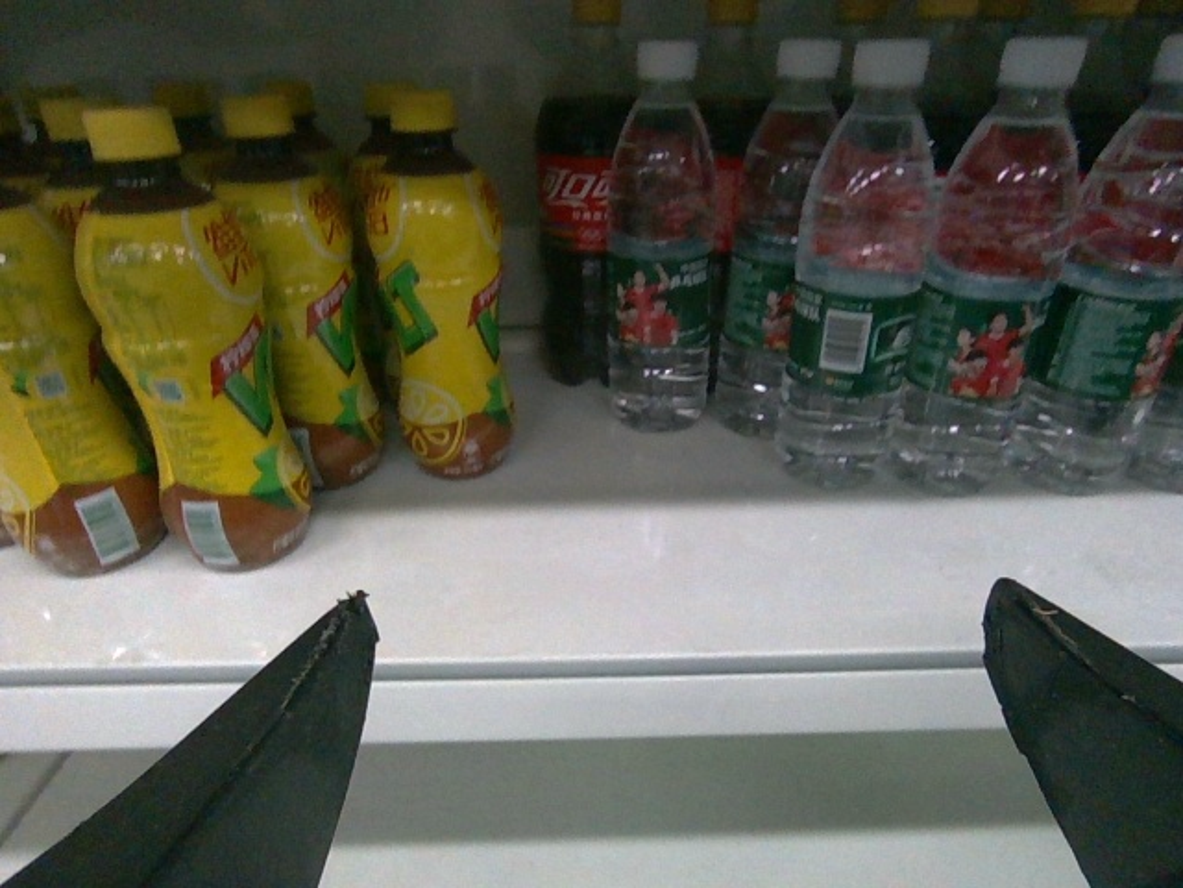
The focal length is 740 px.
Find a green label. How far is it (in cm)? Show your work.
Location: (847, 346)
Endpoints: (791, 337), (909, 347)
Apparent size = √((909 − 791)² + (347 − 337)²) = 118 px
Real size ≈ 5.9 cm
Distance = focal length × real size / apparent size = 740 × 5.9 / 118 = 37.0 cm
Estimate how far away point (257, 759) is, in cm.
7.0
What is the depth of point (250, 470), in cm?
33.6
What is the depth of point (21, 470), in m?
0.318
